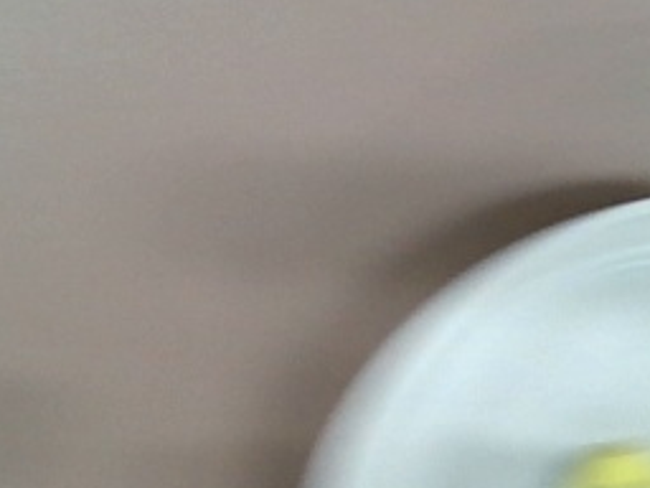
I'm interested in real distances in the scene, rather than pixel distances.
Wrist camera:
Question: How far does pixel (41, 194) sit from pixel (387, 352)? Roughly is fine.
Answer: 97 millimetres or so.

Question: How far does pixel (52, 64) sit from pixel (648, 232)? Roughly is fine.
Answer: 151 millimetres or so.

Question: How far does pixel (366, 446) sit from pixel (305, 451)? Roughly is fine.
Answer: 26 millimetres or so.

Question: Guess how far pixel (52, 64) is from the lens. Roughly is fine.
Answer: About 240 millimetres from the camera.

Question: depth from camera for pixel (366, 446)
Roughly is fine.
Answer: The depth is 244 millimetres.

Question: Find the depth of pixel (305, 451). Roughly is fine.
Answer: I'd say 264 millimetres.

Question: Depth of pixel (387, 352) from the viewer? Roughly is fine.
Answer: About 259 millimetres from the camera.

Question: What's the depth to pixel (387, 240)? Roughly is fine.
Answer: 252 millimetres.

